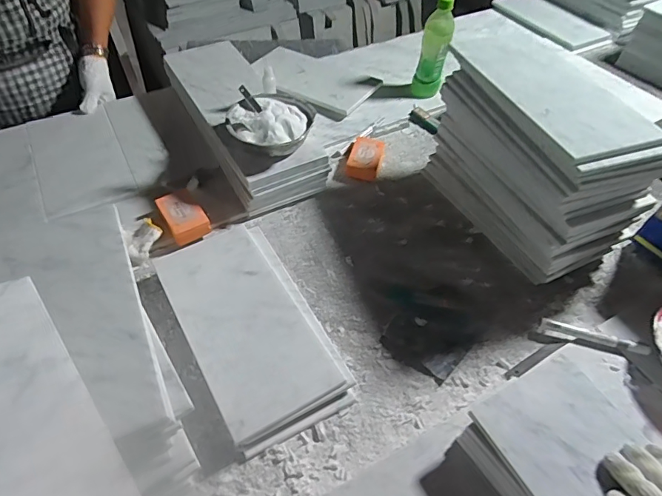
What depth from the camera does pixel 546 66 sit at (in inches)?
28.11

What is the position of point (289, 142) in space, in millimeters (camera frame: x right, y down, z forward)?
(-69, -174, 754)

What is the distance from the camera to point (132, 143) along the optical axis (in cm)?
88.7

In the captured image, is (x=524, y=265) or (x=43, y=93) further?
(x=43, y=93)

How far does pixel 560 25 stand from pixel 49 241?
147.8 cm

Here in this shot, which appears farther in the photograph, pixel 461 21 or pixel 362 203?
pixel 461 21

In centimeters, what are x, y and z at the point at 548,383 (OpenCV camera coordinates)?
(25.1, 15.6, 54.4)

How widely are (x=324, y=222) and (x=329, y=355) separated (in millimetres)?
261

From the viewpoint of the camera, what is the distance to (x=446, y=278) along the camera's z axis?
727 millimetres

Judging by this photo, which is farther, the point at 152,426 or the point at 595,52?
the point at 595,52

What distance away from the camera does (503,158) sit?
0.70m

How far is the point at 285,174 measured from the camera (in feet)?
2.54

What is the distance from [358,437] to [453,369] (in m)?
0.16

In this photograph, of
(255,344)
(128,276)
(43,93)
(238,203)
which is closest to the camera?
(128,276)

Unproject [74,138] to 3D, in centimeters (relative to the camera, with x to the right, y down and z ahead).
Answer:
(-51.2, -21.8, 90.0)

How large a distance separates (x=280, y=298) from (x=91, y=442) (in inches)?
12.51

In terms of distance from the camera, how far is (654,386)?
2.031ft

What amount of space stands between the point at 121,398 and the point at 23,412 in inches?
3.36

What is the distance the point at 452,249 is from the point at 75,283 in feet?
1.82

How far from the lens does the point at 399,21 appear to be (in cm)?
233.9

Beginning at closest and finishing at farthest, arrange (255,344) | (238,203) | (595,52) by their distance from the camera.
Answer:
(255,344) < (238,203) < (595,52)

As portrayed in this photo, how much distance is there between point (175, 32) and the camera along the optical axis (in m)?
1.87

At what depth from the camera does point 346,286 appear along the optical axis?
0.72 m
